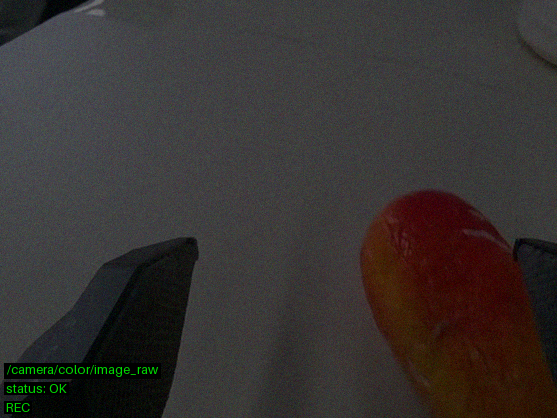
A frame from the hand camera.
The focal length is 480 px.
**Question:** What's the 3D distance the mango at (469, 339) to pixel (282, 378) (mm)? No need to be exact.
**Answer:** About 62 mm

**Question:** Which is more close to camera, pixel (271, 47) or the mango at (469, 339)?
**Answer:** The mango at (469, 339)

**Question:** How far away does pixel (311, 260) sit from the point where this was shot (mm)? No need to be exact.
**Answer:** About 192 mm

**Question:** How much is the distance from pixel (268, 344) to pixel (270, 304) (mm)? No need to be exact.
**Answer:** About 17 mm

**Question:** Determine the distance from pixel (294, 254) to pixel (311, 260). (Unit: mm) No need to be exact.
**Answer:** About 7 mm

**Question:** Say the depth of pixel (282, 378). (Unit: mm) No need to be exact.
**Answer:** About 155 mm

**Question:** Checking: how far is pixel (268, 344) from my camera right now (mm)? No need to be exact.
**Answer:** About 164 mm

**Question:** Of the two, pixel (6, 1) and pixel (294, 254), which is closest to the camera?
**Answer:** Pixel (294, 254)

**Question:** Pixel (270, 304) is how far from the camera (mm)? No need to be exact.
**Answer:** About 176 mm

